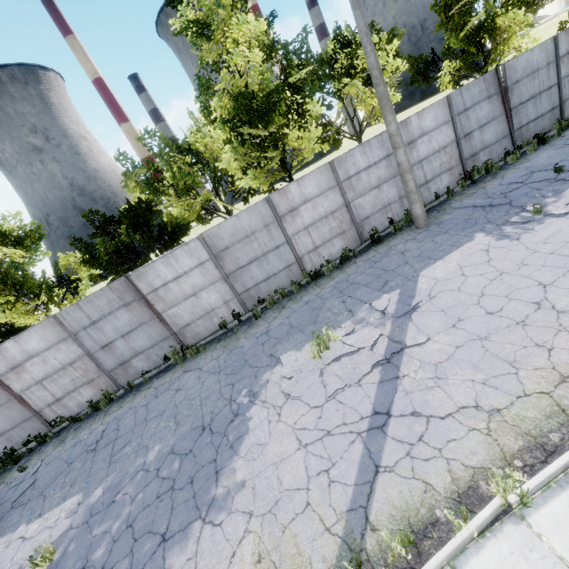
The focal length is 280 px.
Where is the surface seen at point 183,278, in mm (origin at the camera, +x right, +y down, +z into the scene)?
(-3777, -216, 10648)

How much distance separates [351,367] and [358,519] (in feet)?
9.59

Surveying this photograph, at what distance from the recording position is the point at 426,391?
5.21 meters

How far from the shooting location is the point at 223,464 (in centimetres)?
593

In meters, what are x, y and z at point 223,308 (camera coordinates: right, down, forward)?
(-2.46, 0.99, 11.51)

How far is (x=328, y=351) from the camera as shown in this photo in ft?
24.4

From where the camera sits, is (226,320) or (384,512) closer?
(384,512)

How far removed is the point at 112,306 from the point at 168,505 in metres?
7.14

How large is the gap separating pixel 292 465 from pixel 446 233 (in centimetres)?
880

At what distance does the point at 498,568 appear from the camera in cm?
308

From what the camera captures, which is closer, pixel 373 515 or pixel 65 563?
pixel 373 515

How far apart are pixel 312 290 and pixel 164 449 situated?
6.83m

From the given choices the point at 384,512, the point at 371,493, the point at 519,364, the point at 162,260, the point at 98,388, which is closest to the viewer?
the point at 384,512

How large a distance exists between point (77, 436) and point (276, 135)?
12763mm

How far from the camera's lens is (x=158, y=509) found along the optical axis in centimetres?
572

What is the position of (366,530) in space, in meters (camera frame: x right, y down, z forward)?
(1.12, 3.36, 3.89)

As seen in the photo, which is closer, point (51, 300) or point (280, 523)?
point (280, 523)

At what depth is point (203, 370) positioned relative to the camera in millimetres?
9617

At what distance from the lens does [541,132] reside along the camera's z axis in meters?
13.2

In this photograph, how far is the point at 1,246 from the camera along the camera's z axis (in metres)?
10.6

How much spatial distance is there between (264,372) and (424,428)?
4.36 m

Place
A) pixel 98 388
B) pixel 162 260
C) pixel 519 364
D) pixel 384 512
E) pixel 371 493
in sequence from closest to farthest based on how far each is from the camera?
pixel 384 512, pixel 371 493, pixel 519 364, pixel 162 260, pixel 98 388

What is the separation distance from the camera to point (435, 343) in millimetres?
6051
